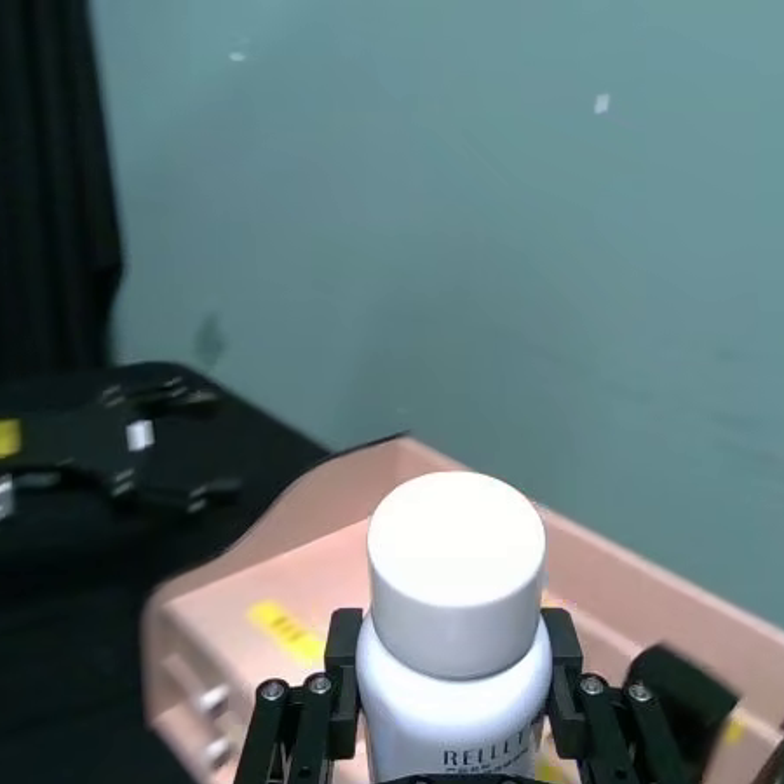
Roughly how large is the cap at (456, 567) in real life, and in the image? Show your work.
Physical size ≈ 4.0 cm
Edge pixels: (456, 473), (456, 676)
Apparent size = 676 − 473 = 203 px
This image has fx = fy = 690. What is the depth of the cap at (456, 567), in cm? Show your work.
Distance = focal length × physical size ÷ apparent size = 690 × 4.0 ÷ 203 = 13.6 cm
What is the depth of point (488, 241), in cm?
55.3
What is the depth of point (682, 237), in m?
0.449
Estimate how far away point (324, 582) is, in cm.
39.5
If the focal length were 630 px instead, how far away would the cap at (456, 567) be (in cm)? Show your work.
Distance = focal length × physical size ÷ apparent size = 630 × 4.0 ÷ 203 = 12.4 cm
